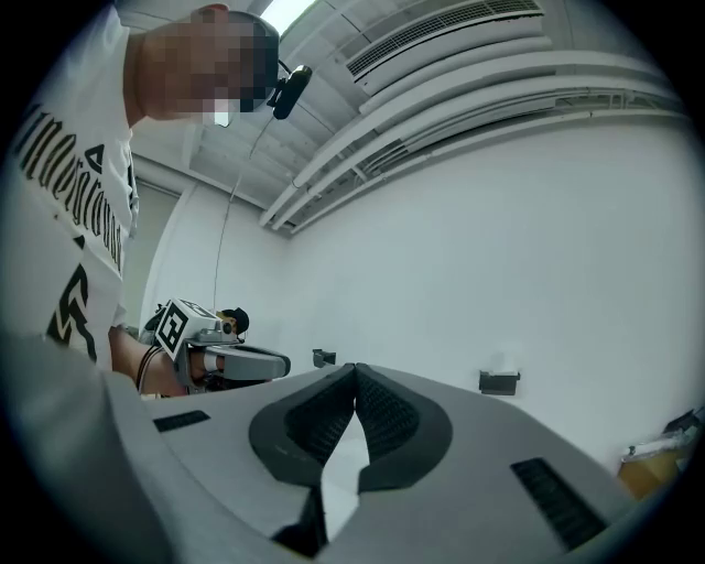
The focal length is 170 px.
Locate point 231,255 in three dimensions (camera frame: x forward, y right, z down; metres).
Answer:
(1.717, -1.463, -0.313)

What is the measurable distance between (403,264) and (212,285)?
1945 mm

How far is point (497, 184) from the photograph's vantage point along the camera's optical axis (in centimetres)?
71.7

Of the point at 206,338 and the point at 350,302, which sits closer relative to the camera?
the point at 206,338

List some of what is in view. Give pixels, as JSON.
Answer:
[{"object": "toilet paper roll", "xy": [507, 358]}]

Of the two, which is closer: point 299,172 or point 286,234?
point 299,172

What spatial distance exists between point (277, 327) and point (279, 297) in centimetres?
38.3

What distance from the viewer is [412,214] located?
3.522 feet

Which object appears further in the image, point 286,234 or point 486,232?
point 286,234

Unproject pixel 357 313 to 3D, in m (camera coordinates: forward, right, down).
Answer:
(1.175, 0.023, 0.231)

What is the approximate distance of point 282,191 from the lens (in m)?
1.883

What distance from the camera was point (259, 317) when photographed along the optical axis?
180.7cm

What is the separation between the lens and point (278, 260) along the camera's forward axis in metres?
2.151

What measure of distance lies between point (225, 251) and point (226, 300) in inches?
22.65

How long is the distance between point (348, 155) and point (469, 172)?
1139mm

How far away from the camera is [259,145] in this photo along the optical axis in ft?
4.236

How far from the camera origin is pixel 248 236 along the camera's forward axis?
6.254ft

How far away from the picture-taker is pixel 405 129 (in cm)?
84.5
